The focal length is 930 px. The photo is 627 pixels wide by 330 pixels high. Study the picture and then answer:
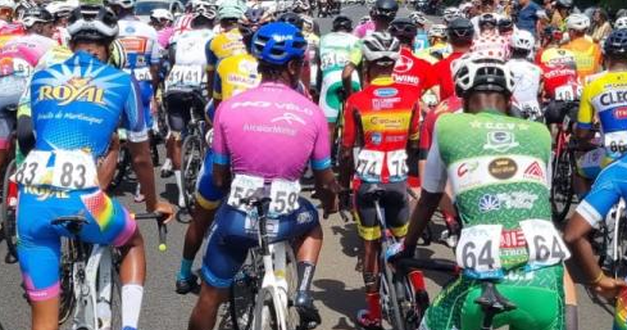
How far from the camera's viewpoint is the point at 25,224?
4483mm

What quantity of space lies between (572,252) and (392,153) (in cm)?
296

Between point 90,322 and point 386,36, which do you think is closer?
point 90,322

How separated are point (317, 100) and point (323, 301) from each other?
14.7 ft

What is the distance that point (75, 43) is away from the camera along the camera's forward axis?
16.4ft

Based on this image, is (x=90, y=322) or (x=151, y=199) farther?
(x=151, y=199)

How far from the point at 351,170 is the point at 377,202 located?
0.49 m

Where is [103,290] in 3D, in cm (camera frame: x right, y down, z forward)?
(-104, 62, 461)

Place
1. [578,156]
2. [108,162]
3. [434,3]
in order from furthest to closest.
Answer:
[434,3], [578,156], [108,162]

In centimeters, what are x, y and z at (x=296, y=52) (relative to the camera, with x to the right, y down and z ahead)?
(-9, -61, 506)

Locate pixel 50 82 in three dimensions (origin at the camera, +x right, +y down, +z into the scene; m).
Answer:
(-1.29, -0.40, 4.63)

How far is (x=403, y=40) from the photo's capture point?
357 inches

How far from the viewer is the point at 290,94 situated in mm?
5001

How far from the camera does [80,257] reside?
205 inches

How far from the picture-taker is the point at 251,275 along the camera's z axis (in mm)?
5428

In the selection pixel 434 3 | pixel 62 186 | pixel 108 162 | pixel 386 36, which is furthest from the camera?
pixel 434 3

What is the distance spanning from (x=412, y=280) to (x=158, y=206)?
1776 mm

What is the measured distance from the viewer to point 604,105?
742cm

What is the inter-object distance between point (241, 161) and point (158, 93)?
7.67 m

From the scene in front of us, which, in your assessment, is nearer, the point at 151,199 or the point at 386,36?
the point at 151,199

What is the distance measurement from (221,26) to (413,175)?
371 cm

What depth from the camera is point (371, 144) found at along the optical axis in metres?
6.76

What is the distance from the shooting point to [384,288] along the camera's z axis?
6.27 m
